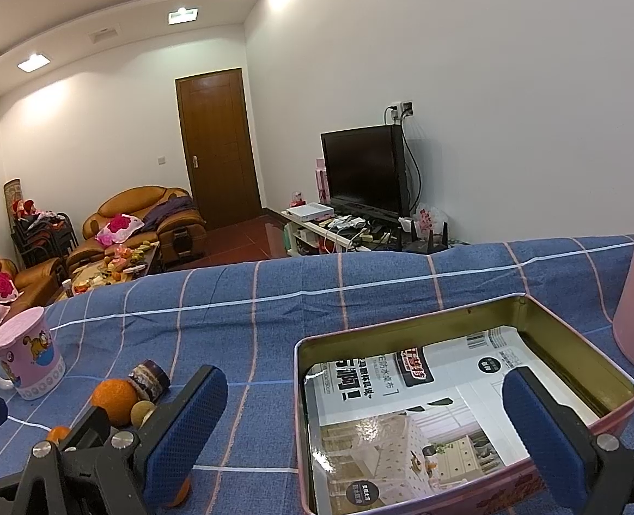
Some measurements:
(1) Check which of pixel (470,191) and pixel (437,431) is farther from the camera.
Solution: Pixel (470,191)
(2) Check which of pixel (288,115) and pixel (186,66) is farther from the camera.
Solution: Pixel (186,66)
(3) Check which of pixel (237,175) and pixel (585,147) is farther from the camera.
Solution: Pixel (237,175)
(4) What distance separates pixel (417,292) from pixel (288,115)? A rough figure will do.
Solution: 3.1 m
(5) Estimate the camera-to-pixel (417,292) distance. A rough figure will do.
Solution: 0.3 m
